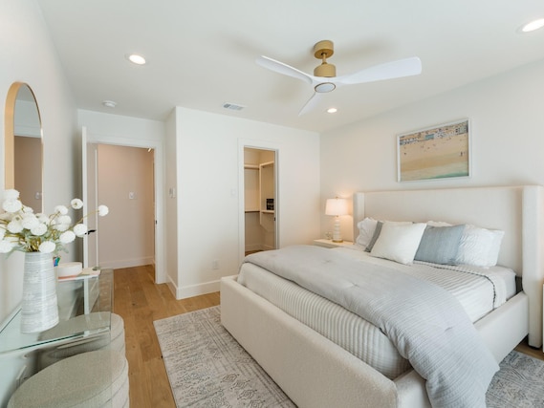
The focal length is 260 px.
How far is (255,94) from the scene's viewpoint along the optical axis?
111 inches

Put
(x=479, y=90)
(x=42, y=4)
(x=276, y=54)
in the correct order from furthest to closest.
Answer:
(x=479, y=90)
(x=276, y=54)
(x=42, y=4)

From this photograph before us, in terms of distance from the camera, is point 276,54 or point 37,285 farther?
point 276,54

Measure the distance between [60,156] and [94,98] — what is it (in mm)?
1074

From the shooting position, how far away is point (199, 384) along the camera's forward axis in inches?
68.8

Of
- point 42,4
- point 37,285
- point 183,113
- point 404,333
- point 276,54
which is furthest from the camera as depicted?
point 183,113

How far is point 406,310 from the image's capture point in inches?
51.5

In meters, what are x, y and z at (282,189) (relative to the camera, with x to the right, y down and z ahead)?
(0.16, -0.23, 4.10)

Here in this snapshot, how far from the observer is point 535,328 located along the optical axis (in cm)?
214

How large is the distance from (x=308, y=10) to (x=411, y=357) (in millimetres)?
1945

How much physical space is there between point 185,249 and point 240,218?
846 millimetres

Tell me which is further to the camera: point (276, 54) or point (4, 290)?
point (276, 54)

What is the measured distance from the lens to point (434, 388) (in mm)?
1121

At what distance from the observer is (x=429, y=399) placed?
3.79ft

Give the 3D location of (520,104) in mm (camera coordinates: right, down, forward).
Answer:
(2225, -891, 2383)

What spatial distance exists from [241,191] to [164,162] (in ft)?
3.84

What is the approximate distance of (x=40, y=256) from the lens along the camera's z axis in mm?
964

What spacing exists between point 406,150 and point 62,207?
338 cm

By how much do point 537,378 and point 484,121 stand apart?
7.11 ft

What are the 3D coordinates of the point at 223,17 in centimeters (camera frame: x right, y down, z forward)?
(-31, -119, 166)

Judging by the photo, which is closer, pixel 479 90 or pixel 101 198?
pixel 479 90

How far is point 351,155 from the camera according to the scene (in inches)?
155

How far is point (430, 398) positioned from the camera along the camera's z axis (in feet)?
3.73
